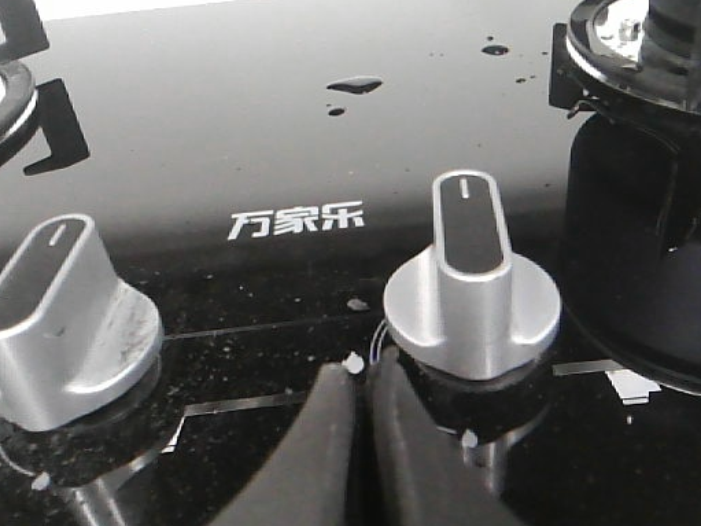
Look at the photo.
Next: pixel (54,463) or pixel (360,412), which is closer to the camera?
pixel (360,412)
Give me the range from the camera to pixel (633,438).
15.1 cm
Report the depth difference of pixel (520,429) with respect to pixel (402,464).
7.2 cm
What depth does the camera see pixel (327,290) at?
19.8 cm
